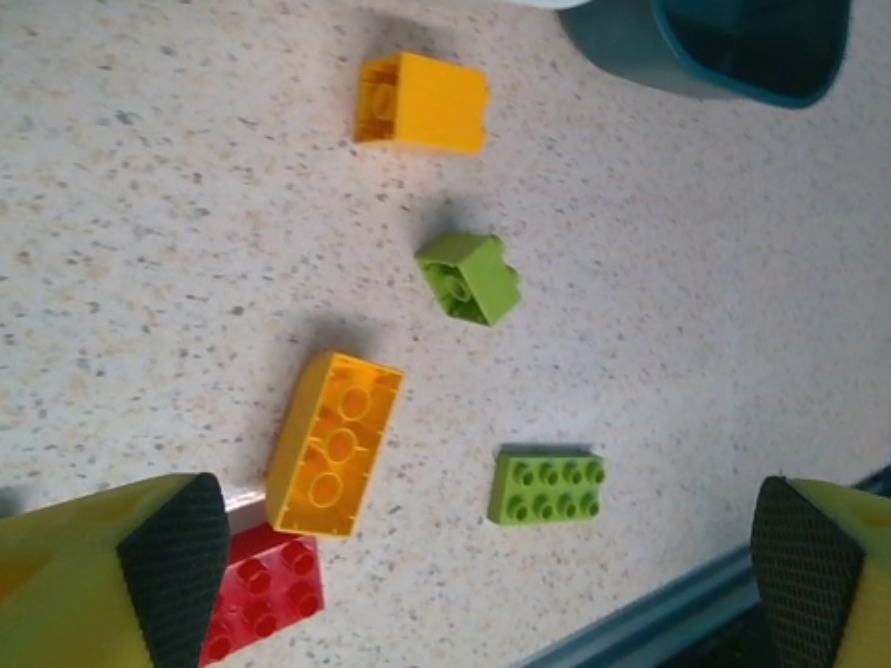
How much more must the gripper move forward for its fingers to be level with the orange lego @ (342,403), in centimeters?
13.9
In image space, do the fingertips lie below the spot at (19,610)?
no
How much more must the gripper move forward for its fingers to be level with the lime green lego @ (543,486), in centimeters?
18.4
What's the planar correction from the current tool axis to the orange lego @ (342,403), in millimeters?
54 left, 95 down
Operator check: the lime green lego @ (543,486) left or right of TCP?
right
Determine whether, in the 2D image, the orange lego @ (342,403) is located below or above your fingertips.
above
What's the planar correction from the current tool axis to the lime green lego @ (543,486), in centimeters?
2.5 right, 18.0 down
